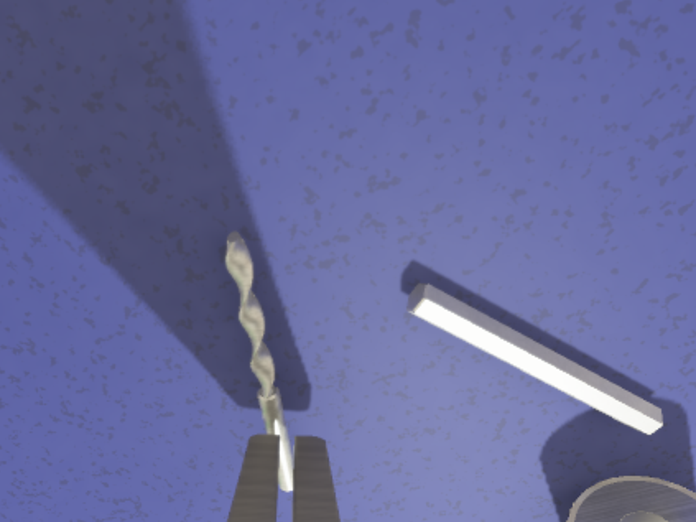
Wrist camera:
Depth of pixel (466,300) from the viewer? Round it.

Along the camera's viewing axis, pixel (466,300) is 11 cm out.

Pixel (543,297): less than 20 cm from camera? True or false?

True

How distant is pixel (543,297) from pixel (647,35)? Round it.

The estimated distance from pixel (543,297) to pixel (647,35) is 5 cm.

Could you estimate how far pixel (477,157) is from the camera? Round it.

The z-distance from the camera to pixel (477,157) is 10 cm.

